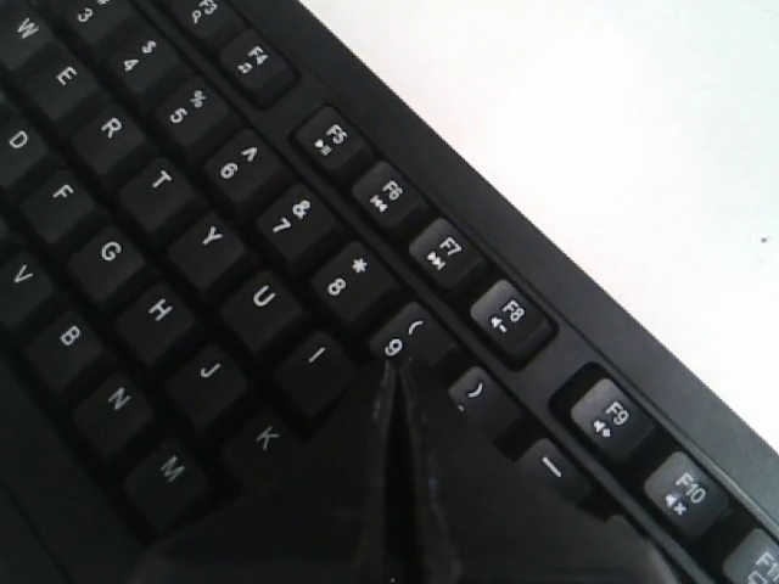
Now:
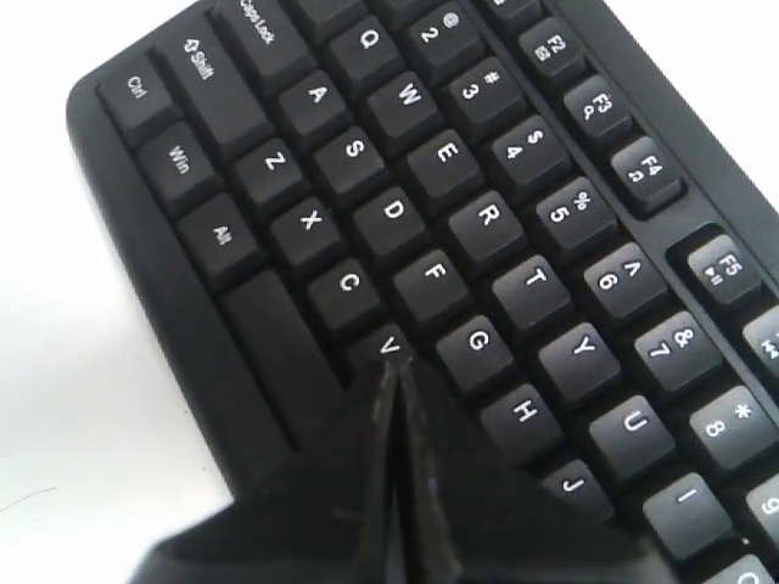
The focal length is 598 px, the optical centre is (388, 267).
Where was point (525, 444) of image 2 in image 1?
[161, 342]
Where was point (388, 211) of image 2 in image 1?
[13, 142]
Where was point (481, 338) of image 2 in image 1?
[112, 248]
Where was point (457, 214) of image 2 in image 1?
[80, 133]
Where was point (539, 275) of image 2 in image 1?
[164, 176]
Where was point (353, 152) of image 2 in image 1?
out of view
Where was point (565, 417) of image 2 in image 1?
[202, 309]
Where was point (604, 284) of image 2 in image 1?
[225, 173]
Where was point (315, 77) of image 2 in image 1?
out of view
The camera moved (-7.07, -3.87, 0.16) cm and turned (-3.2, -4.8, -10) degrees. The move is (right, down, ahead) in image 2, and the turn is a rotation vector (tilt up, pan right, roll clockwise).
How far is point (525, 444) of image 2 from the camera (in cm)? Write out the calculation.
Same point in image 1: (161, 342)
Lens distortion: small
Corrected for the turn = (161, 342) rotated by (3.2, 4.8, 10) degrees = (211, 272)
Disparity in x = 211 - 525 = -314 px
Pixels from centre = 211 - 388 = -177 px
Depth = (focal length × move right - pixels from centre × move ahead) / disparity = (598 × (-7.07) - (-177) × 0.16) / (-314) = (-4227.86 - (-28.32)) / (-314) = -4199.54 / (-314) = 13.4 cm
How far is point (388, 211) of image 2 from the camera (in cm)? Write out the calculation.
Same point in image 1: (13, 142)
Lens distortion: small
Corrected for the turn = (13, 142) rotated by (3.2, 4.8, 10) degrees = (103, 56)
Disparity in x = 103 - 388 = -285 px
Pixels from centre = 103 - 388 = -285 px
Depth = (focal length × move right - pixels from centre × move ahead) / disparity = (598 × (-7.07) - (-285) × 0.16) / (-285) = (-4227.86 - (-45.6)) / (-285) = -4182.26 / (-285) = 14.7 cm
